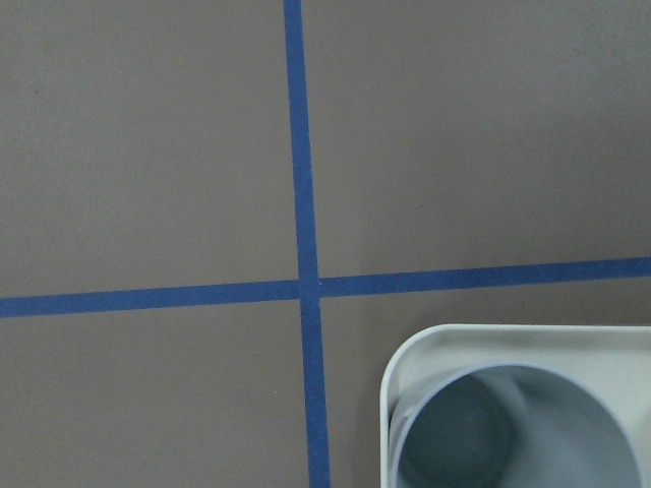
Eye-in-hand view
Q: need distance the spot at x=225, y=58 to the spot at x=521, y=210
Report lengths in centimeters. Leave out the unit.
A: 18
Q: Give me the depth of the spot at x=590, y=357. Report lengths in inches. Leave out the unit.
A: 9
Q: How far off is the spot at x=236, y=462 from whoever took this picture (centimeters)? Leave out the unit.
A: 23
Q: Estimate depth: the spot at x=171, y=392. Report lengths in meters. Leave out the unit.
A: 0.23
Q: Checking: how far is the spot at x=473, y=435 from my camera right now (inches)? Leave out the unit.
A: 9
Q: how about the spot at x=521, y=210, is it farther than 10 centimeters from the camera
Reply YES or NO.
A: YES
